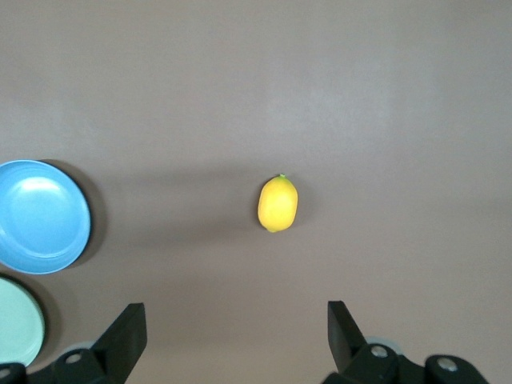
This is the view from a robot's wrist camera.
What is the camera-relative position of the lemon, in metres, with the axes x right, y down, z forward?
(0.033, 0.005, 0.463)
